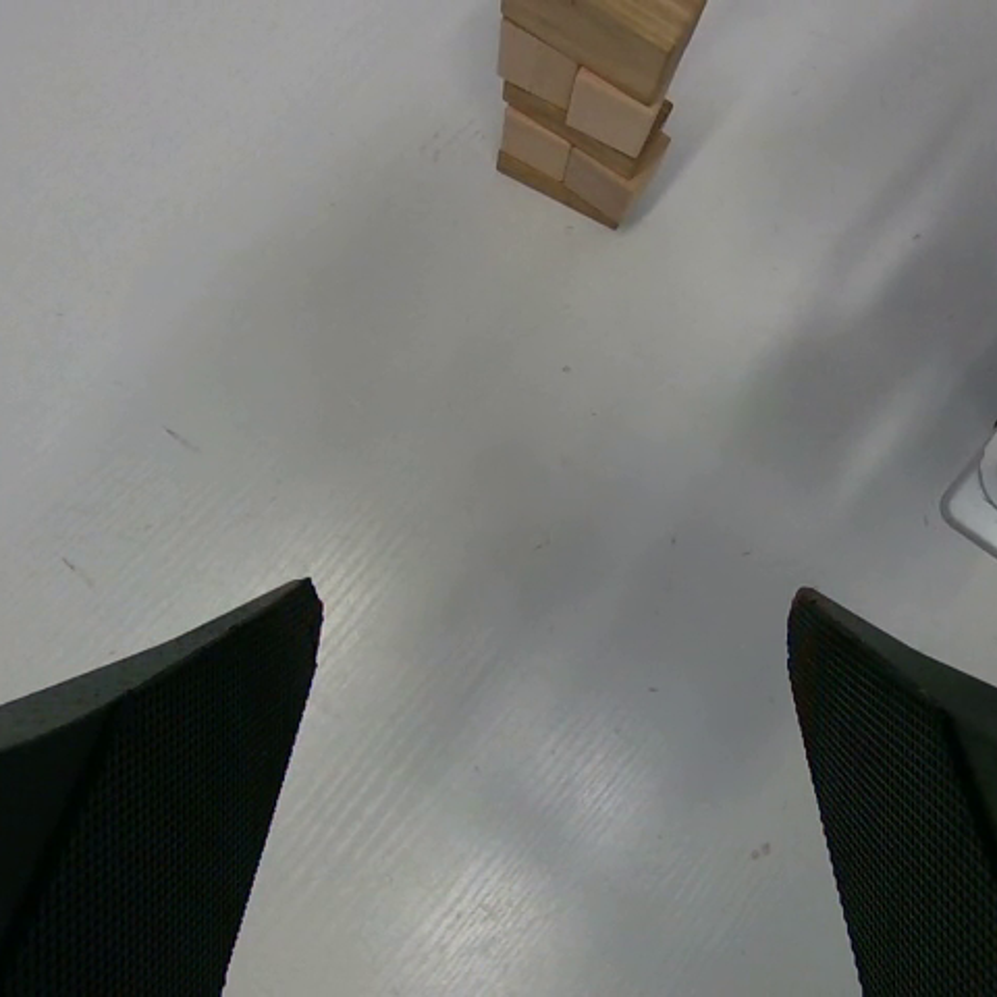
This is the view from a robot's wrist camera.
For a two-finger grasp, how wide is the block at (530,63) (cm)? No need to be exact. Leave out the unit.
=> 3
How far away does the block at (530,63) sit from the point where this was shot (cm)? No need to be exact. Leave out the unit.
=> 28
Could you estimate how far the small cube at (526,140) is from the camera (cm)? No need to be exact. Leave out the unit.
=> 33
